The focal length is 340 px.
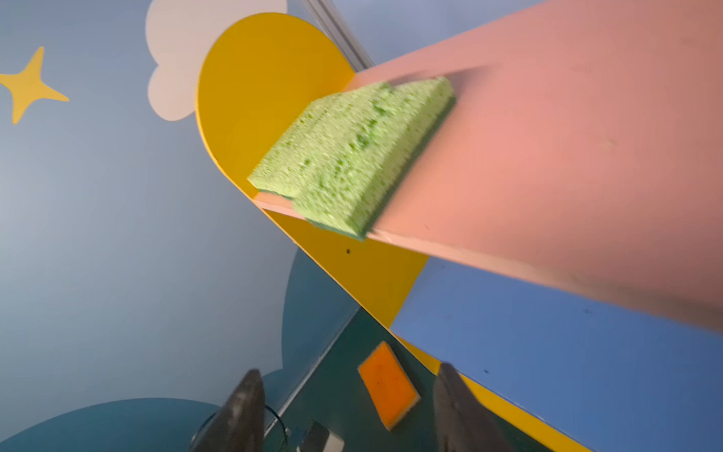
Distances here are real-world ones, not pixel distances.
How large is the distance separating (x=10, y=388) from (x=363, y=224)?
0.729 m

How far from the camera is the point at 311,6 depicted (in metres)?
0.629

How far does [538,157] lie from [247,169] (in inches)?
11.22

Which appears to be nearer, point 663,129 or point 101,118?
point 663,129

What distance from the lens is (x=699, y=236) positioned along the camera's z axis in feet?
0.343

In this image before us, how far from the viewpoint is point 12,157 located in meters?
0.486

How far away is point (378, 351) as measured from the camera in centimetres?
66.7

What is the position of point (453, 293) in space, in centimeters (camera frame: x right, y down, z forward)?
(12.2, 8.0, 47.9)

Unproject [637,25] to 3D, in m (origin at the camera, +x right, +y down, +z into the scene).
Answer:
(0.136, -0.093, 0.168)

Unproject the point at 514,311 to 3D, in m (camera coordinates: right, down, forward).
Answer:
(0.172, 0.087, 0.415)

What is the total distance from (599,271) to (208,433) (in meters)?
0.118

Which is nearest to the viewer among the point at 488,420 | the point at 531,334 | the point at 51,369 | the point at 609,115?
the point at 488,420

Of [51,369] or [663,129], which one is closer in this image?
[663,129]

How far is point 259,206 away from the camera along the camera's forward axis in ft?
1.182

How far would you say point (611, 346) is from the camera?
0.341 metres

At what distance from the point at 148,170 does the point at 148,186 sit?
0.090 feet

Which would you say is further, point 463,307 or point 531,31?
point 463,307

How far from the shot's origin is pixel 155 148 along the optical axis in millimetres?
574

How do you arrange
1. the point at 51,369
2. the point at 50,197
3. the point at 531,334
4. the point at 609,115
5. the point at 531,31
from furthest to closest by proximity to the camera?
the point at 51,369, the point at 50,197, the point at 531,334, the point at 531,31, the point at 609,115

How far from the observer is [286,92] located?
372mm

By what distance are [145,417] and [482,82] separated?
0.809m

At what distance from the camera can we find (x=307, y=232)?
41.2 cm

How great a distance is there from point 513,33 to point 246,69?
254 mm
